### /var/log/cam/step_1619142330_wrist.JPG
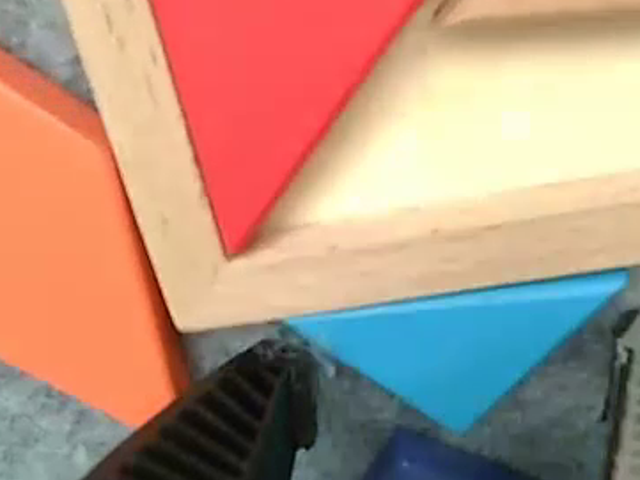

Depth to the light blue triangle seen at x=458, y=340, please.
109 millimetres
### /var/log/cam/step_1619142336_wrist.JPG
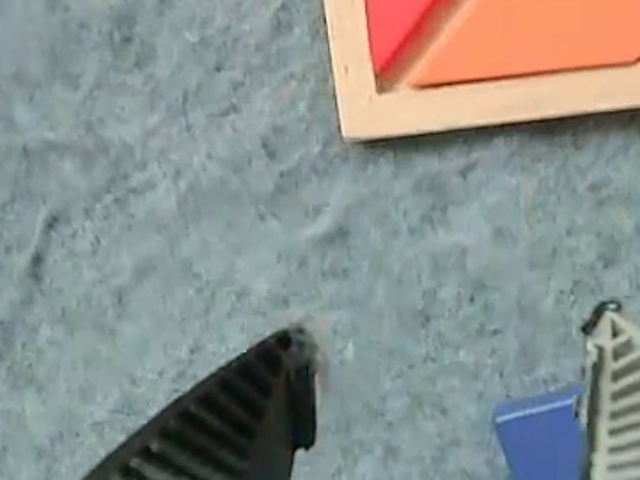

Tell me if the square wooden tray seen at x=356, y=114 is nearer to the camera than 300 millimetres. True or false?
true
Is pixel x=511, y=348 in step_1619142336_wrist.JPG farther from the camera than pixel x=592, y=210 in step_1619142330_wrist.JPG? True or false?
true
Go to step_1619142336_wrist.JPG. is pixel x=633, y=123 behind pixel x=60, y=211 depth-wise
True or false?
false
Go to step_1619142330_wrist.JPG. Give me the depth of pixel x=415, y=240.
101 millimetres
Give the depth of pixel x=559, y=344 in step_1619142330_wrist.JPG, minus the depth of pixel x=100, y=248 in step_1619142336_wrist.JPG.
-103 millimetres
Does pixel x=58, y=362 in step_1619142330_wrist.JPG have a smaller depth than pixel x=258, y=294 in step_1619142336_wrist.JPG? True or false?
true
